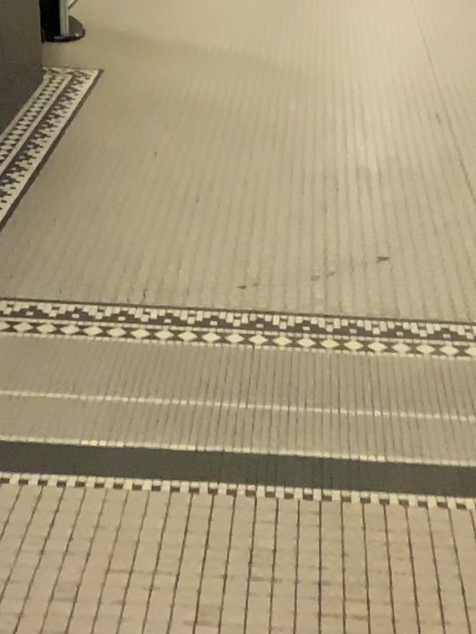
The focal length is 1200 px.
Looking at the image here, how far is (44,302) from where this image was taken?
3286 mm

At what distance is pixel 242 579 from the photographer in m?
2.27

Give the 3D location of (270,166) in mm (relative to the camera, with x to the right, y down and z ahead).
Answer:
(118, -542, 4315)

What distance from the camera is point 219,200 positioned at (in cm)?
401

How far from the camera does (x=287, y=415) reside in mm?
2782

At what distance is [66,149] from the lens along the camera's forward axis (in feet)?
14.5

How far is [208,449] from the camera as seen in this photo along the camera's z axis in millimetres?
2658

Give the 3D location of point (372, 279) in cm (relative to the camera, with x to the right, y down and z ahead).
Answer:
(39, -11, 348)

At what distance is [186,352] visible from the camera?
3044mm

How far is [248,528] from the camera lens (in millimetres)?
2415

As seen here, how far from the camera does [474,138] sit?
465 cm
